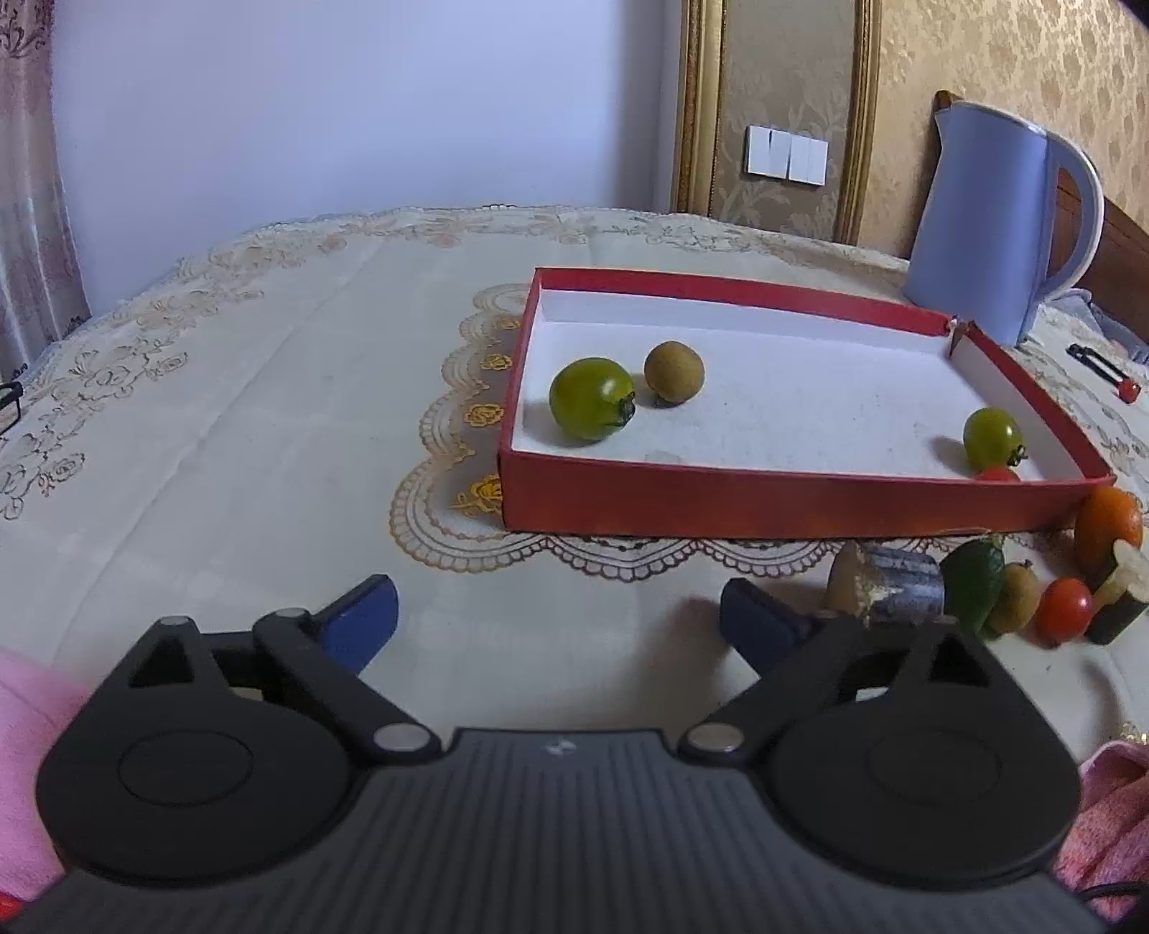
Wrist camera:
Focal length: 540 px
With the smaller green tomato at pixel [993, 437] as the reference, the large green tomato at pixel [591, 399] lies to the left in the picture.
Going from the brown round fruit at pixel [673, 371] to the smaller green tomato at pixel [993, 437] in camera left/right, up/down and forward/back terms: 164 millimetres right, 29 millimetres down and 31 millimetres back.
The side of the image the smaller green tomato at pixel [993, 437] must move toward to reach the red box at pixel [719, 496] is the left.
